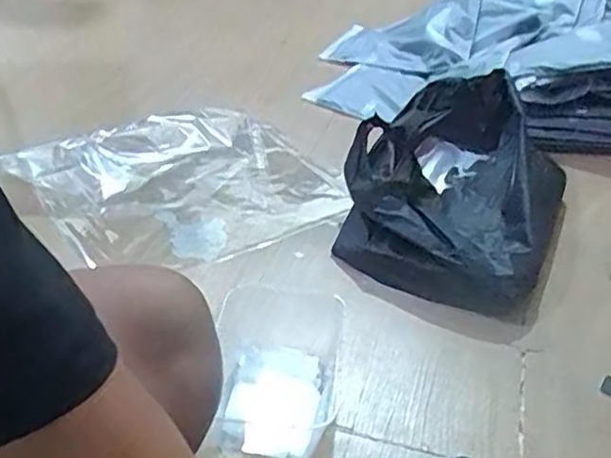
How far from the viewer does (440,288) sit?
78.3 centimetres

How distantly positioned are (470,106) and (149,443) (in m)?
0.82

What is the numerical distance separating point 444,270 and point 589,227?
14.39 inches

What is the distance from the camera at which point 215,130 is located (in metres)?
1.09

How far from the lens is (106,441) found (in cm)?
32.7

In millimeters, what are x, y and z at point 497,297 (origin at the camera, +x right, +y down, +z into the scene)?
(218, 78, 770)

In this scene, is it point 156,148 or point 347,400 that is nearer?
point 347,400

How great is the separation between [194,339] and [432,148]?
68.1cm

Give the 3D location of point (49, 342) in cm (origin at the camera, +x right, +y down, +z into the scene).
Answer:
(-11.8, 5.3, 31.8)

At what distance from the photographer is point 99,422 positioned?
1.074ft

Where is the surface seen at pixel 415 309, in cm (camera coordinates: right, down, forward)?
(12.7, 9.3, 78.7)

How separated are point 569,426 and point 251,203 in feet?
1.67

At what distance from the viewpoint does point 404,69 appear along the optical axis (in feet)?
4.50

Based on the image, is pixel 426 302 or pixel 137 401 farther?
pixel 426 302

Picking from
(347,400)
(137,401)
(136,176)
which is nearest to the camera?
(137,401)

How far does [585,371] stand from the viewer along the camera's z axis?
2.304 feet

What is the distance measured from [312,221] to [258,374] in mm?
295

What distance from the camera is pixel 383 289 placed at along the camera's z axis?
2.673ft

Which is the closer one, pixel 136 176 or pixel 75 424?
pixel 75 424

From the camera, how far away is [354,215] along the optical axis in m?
0.85

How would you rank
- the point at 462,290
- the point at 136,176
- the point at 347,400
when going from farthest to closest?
the point at 136,176, the point at 462,290, the point at 347,400

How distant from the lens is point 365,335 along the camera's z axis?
74.8cm

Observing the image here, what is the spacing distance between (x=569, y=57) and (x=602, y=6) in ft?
1.27
